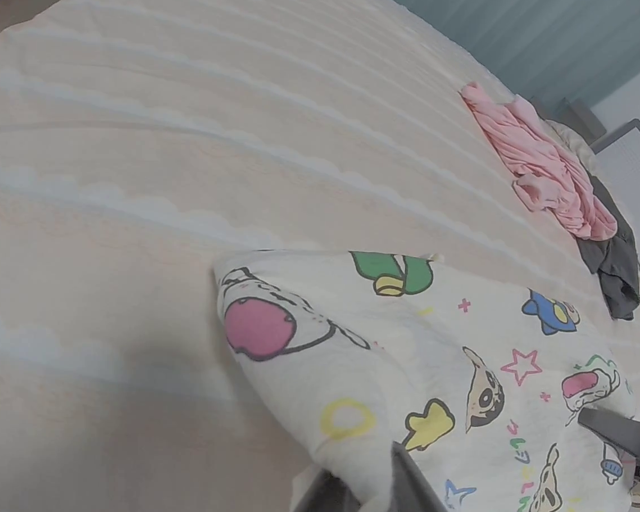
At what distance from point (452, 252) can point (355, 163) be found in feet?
0.359

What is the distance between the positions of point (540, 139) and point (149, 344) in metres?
0.622

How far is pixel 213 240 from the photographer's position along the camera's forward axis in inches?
5.78

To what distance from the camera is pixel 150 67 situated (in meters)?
0.197

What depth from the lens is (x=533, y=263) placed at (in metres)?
0.302

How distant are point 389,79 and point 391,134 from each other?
0.146 metres

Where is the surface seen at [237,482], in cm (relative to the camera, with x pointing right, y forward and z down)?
(-3.5, 9.1, 8.4)

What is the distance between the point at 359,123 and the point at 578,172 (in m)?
0.480

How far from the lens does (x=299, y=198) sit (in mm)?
189

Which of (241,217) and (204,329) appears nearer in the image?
(204,329)

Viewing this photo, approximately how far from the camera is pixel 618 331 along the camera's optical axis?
0.393 m

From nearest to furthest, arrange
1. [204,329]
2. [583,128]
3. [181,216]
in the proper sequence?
[204,329] → [181,216] → [583,128]

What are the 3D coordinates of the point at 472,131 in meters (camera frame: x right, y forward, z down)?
(0.242, 0.425, -0.213)

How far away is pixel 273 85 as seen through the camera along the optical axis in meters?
0.242

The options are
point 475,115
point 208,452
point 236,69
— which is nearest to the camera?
point 208,452

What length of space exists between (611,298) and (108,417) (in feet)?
2.375

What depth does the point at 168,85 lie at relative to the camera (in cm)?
19.4

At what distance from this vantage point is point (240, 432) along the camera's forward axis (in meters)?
0.102

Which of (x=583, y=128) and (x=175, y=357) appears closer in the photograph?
(x=175, y=357)

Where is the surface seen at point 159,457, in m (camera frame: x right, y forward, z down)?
(-0.063, 0.087, 0.071)

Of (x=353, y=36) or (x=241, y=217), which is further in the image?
(x=353, y=36)

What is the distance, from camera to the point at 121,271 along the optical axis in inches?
4.70

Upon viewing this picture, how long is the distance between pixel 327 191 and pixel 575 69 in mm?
2048
